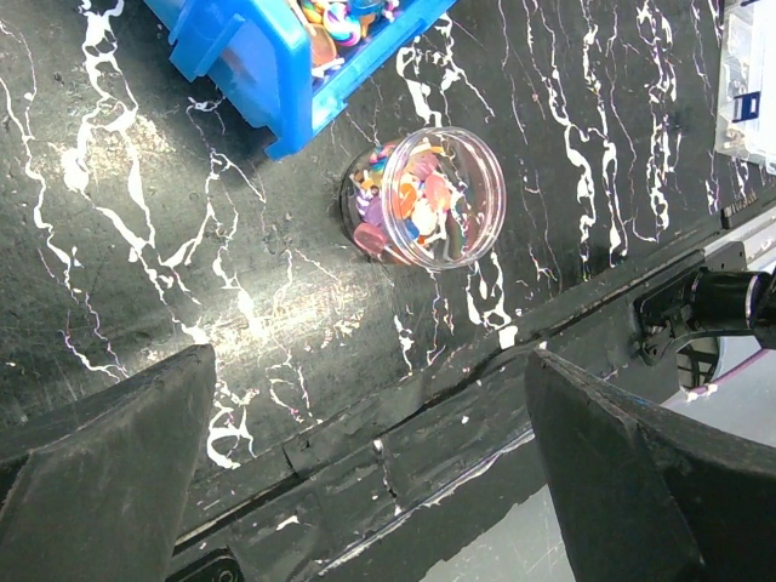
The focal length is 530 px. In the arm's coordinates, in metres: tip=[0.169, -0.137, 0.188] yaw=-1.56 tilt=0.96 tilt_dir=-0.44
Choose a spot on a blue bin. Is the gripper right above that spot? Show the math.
Blue bin: at (240, 41)
Where the gripper would land: (210, 313)
Offset right in the picture ≈ -0.007 m, after correcting for the viewing angle (in raw pixels, the point is right of the landing spot)
Offset up in the picture ≈ 0.122 m
Picture right, in the arm's axes = (cos(yaw), sin(yaw)) = (cos(-1.56), sin(-1.56)) = (0.011, -1.000)
Picture up, in the arm's axes = (-sin(yaw), cos(yaw)) = (1.000, 0.011)
Move = offset right * picture right + offset up * picture up = -0.007 * (0.011, -1.000) + 0.122 * (1.000, 0.011) = (0.122, 0.008) m
New position = tip + move = (0.169, -0.137) + (0.122, 0.008) = (0.291, -0.129) m
Distance to move = sqrt(0.122^2 + 0.008^2) = 0.122 m
Lined up (within 0.02 m)? 0.122 >= 0.02, so no
